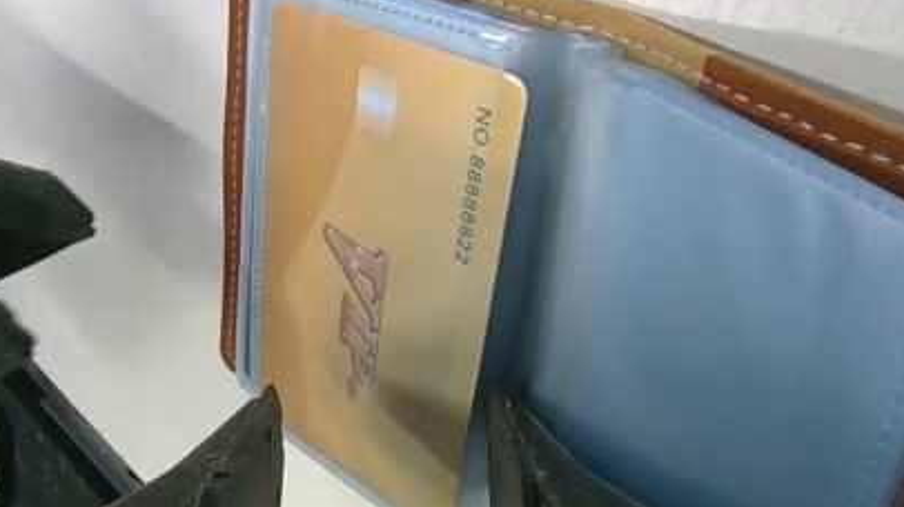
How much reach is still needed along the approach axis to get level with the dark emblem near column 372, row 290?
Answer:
I'd say 0.016 m.
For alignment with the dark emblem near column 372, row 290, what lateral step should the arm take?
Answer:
My estimate is 0.002 m to the left.
